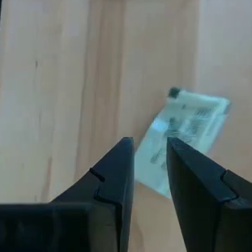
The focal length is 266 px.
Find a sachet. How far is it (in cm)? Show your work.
Pixel: (156, 156)
Endpoints: (151, 122), (205, 153)
Apparent size = √((205 − 151)² + (153 − 122)²) = 62 px
True size ≈ 3.3 cm
Distance from the camera = focal length × true size ÷ apparent size = 266 × 3.3 ÷ 62 = 14.2 cm
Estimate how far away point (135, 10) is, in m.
0.162
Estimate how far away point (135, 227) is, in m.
0.154
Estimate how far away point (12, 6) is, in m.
0.189
